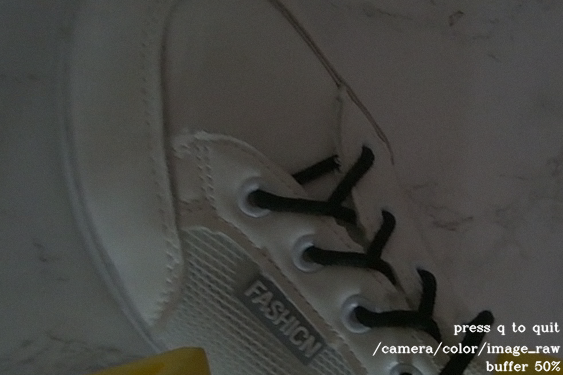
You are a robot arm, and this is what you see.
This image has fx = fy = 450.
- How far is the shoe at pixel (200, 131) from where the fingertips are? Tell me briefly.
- Approximately 7 cm.
